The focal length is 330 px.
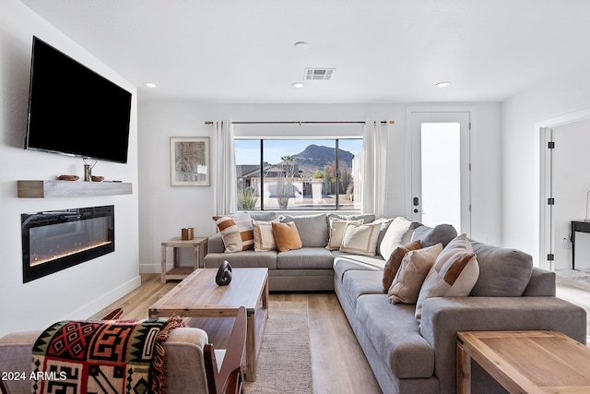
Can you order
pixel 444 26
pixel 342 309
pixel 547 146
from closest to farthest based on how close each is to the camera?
pixel 444 26 → pixel 342 309 → pixel 547 146

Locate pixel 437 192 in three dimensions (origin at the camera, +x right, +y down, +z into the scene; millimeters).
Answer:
(2084, -67, 4840)

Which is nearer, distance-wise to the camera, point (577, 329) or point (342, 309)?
point (577, 329)

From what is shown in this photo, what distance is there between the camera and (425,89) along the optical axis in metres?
4.20

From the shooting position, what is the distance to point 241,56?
3.18 metres

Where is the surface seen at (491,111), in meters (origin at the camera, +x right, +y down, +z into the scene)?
(2.88, -1.25, 4.84)

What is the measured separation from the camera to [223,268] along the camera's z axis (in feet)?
8.56

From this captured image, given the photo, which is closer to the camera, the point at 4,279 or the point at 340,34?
the point at 4,279

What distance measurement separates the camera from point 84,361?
2.81ft

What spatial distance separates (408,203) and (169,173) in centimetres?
351

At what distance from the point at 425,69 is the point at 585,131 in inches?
128

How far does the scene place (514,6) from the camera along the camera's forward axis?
2.35 metres

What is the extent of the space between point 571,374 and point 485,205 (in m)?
3.95

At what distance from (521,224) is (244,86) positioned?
4065 millimetres

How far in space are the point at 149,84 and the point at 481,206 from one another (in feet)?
15.7

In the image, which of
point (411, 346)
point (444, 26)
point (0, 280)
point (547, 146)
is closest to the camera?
point (411, 346)

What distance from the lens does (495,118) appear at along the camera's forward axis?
4.84 m

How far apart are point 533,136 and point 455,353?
12.2 ft

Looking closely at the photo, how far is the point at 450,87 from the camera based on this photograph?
412 centimetres

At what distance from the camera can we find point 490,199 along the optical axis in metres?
4.82

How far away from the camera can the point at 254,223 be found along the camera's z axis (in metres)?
4.24

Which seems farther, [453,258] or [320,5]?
[320,5]

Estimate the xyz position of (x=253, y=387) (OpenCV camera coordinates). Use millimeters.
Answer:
(-258, 1169, 2035)
